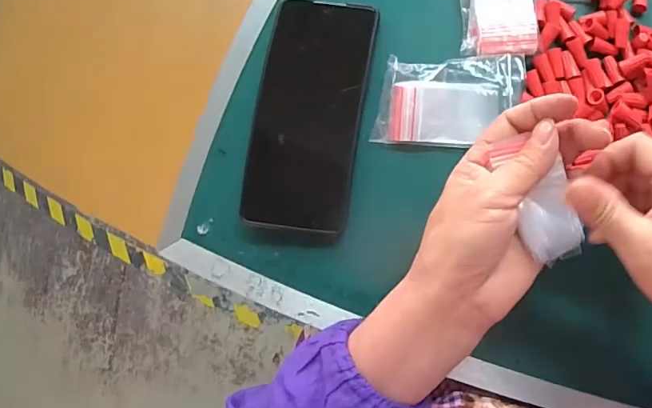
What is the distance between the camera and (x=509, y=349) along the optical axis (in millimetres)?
315

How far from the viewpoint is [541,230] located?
253 millimetres

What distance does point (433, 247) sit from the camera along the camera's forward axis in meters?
0.250

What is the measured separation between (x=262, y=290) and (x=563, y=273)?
0.212 m

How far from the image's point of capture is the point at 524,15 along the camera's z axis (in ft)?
1.006

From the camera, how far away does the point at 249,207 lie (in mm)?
342

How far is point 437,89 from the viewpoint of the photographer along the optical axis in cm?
32.3

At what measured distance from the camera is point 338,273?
344mm

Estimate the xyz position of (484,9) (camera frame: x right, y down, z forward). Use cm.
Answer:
(10.4, -14.0, 31.7)

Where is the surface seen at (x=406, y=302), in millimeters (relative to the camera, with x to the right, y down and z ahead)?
(42, 52, 258)

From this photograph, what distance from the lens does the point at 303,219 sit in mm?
334

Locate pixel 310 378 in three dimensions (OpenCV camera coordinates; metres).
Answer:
(-0.013, 0.101, 0.280)

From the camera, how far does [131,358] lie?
4.064 feet
